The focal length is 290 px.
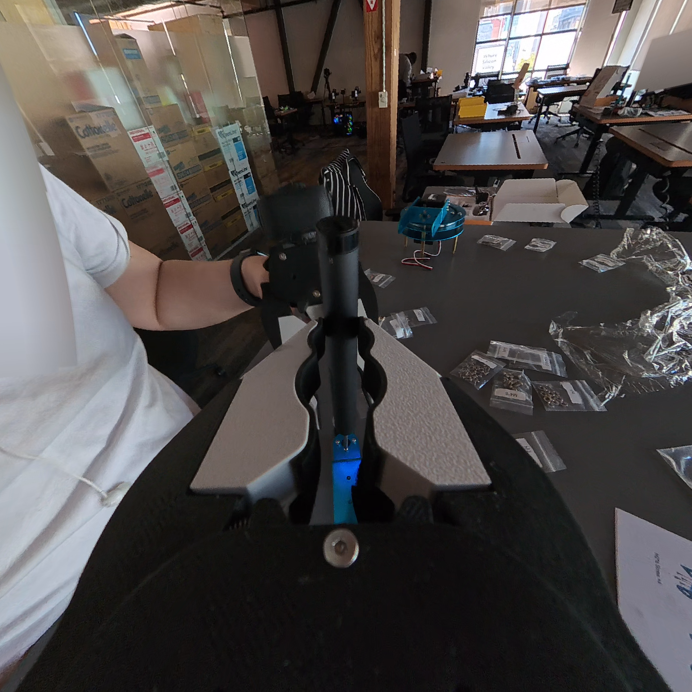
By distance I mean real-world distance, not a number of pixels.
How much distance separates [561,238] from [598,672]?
0.73 m

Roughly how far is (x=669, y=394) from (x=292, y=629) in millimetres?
448

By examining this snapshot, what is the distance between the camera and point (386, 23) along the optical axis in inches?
101.58

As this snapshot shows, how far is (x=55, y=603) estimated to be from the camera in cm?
21.3

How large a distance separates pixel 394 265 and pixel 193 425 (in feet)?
1.76

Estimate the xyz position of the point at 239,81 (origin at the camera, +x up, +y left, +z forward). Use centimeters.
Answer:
(275.9, 110.8, 303.0)

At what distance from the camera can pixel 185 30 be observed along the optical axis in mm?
2424

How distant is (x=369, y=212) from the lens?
168.8 cm

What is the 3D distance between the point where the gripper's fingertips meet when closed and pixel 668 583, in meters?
0.30

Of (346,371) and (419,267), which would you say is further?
(419,267)

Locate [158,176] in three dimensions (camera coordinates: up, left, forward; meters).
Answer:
(1.389, 1.540, 2.384)

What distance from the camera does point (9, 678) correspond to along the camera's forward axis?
20.6 centimetres

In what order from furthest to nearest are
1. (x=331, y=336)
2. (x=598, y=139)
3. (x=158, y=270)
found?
1. (x=598, y=139)
2. (x=158, y=270)
3. (x=331, y=336)

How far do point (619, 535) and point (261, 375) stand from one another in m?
0.31

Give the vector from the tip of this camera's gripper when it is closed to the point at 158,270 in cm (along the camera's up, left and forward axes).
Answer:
(8.9, 25.3, 24.1)

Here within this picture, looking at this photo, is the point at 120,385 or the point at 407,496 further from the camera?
the point at 120,385

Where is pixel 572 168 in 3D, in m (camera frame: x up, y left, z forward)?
(2.486, -3.167, 4.066)

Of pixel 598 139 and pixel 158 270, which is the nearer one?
pixel 158 270

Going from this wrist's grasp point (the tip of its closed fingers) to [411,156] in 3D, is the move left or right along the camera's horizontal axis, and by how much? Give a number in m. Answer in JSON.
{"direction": "right", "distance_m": 0.582}

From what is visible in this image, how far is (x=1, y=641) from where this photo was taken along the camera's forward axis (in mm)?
192

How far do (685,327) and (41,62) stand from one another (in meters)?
3.02

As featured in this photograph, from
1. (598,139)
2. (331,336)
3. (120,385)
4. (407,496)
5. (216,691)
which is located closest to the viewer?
(216,691)

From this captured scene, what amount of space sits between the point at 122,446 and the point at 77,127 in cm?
266.3

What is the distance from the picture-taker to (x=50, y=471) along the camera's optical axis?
21.5 centimetres

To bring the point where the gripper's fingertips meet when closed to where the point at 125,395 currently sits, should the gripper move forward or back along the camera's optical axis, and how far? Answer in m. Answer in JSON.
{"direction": "forward", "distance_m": 0.130}

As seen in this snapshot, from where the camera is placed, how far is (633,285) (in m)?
0.45

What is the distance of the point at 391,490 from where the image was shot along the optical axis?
7.2cm
